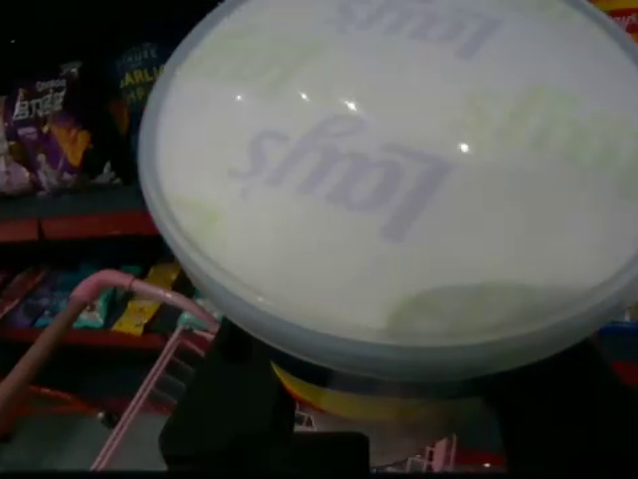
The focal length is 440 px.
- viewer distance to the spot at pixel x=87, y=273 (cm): 133.3
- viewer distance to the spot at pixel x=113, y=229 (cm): 79.7
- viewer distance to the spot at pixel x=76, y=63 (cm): 93.0
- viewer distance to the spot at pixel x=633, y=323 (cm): 69.6
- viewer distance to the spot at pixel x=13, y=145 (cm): 90.2
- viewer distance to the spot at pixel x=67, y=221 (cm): 84.4
